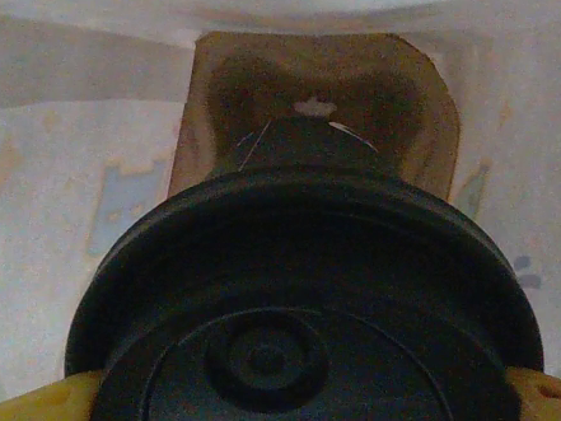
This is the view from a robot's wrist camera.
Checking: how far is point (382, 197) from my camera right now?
~0.075m

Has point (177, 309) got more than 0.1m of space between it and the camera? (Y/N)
N

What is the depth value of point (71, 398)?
~0.081m

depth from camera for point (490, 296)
~0.081m

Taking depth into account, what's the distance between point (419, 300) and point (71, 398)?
~0.057m

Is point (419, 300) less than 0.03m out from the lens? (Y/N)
N

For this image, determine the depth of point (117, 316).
~0.082m

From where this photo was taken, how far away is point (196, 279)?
~0.071m

